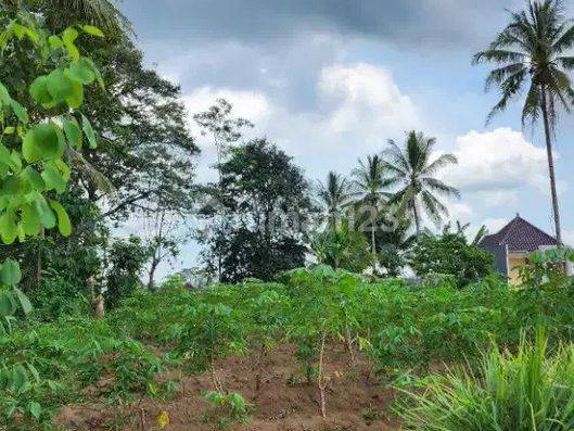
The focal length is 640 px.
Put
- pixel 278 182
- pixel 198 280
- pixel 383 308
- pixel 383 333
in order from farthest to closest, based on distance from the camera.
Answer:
1. pixel 278 182
2. pixel 198 280
3. pixel 383 308
4. pixel 383 333

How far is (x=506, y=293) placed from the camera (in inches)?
262

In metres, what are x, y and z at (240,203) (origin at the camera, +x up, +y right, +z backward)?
(0.47, -1.84, -25.43)

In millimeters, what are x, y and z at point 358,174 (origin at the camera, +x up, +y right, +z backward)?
(2124, 3695, -33153)

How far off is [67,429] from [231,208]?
21.0 metres

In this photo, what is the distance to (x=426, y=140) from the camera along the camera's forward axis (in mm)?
32180

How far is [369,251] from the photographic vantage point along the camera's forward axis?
29.5m

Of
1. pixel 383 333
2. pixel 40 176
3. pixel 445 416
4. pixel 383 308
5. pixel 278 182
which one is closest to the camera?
pixel 40 176

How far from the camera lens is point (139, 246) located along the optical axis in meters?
16.5

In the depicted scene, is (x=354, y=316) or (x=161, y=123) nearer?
(x=354, y=316)

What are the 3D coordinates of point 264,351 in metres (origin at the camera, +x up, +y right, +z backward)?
(-1.30, -0.22, -6.16)

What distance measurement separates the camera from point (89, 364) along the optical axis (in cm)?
375

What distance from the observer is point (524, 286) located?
4427 mm

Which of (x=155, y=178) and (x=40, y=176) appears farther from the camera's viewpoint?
(x=155, y=178)

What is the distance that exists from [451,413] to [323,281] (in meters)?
2.03

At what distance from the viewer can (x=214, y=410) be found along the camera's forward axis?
15.6 ft

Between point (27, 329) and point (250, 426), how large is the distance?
4282 mm

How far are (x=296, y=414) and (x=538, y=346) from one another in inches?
106

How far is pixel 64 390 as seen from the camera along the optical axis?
13.1 feet

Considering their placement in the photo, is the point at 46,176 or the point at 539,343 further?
the point at 539,343

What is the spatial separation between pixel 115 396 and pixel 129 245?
42.3ft

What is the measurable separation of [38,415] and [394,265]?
2781 cm

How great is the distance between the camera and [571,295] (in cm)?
415
